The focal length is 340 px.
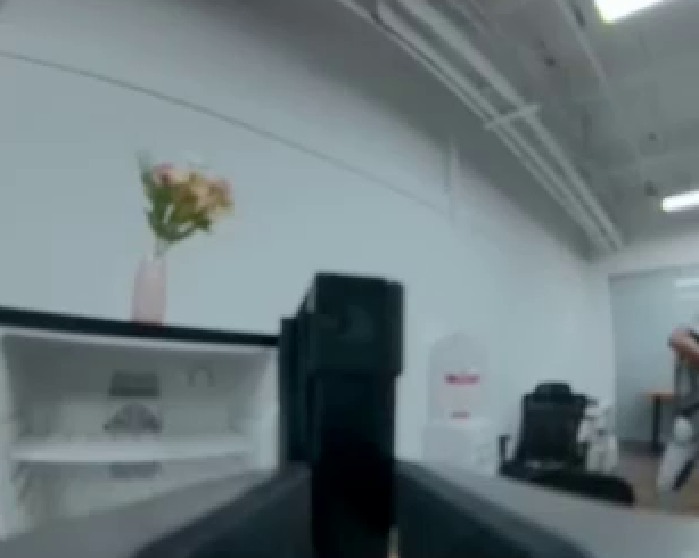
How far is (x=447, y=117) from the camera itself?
2605mm

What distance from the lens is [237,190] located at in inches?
52.77

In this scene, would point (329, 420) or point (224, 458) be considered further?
point (224, 458)

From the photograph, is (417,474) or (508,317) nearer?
(417,474)

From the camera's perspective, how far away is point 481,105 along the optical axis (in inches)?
80.88

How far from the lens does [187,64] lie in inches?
50.26

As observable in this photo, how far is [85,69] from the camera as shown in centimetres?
99.2

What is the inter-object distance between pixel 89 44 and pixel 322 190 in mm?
1187

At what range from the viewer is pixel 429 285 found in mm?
2035

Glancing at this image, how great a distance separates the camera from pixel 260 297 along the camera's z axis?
132.1 centimetres

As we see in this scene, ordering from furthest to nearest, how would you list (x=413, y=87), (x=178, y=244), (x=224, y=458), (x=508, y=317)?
1. (x=508, y=317)
2. (x=413, y=87)
3. (x=178, y=244)
4. (x=224, y=458)

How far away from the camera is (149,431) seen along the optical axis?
1.744 ft

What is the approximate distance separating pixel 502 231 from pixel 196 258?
2.50 metres

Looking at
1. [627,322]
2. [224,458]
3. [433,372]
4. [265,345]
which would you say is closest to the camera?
[265,345]

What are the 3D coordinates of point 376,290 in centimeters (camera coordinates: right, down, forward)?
(0.9, 0.4, 11.8)

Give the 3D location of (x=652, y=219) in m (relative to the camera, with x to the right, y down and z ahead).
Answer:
(4.446, -0.919, 4.084)

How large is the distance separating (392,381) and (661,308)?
18.346 feet

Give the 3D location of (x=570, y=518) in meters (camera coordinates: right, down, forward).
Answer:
(0.049, 0.052, 0.058)

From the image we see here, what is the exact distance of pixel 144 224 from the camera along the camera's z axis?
1081mm

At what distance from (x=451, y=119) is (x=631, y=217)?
3.85 meters

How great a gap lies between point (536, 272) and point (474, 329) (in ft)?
4.60

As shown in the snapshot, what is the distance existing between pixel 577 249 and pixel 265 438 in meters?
5.25
